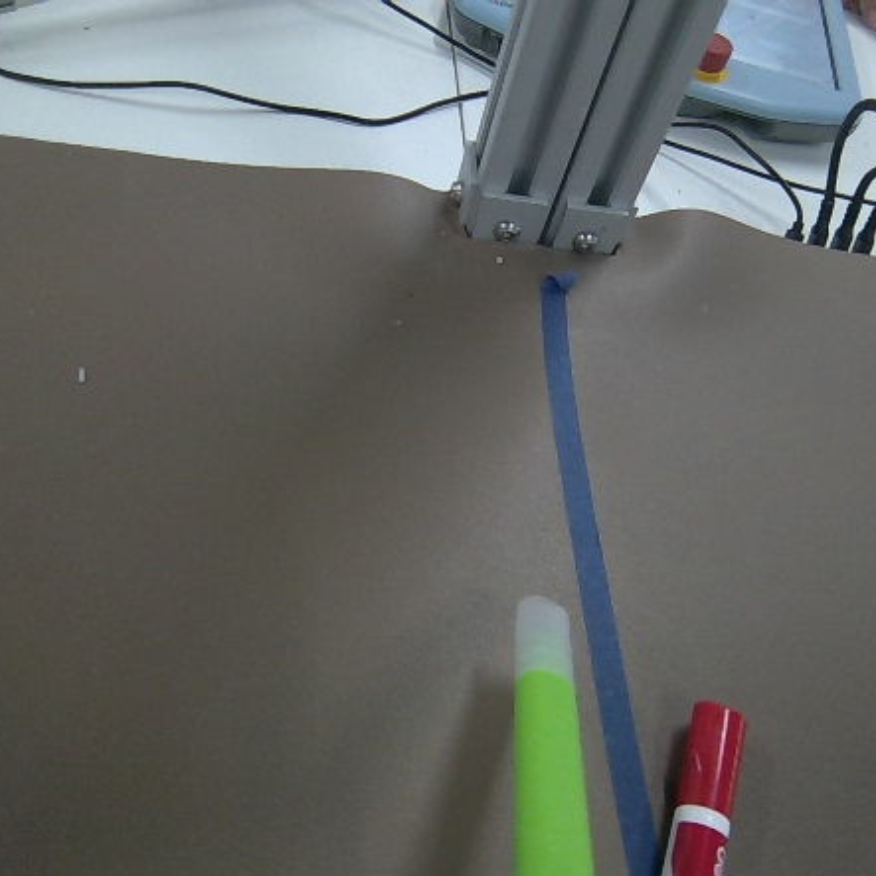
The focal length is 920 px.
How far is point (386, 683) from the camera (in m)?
0.257
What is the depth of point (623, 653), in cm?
28.1
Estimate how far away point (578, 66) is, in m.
0.306
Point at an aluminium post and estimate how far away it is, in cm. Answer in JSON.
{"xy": [552, 119], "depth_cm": 32.3}
